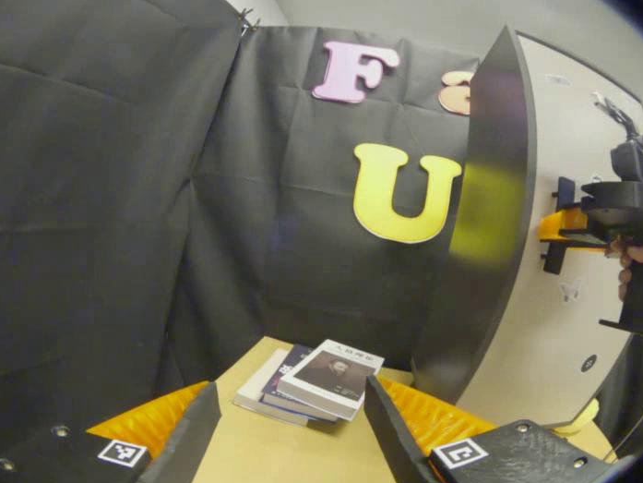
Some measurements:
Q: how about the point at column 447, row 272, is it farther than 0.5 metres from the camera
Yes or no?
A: Yes
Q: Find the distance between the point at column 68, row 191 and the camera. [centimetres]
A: Seen from the camera, the point at column 68, row 191 lies at a depth of 50.8 centimetres.
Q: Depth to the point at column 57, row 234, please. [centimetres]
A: The point at column 57, row 234 appears at a camera distance of 49.3 centimetres.
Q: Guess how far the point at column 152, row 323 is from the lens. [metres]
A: The distance between the lens and the point at column 152, row 323 is 0.839 metres.
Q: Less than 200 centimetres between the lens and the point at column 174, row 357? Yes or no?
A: Yes
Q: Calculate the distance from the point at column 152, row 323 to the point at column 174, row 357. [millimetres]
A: In the real scene, the point at column 152, row 323 and the point at column 174, row 357 are separated by 293 millimetres, point to point.
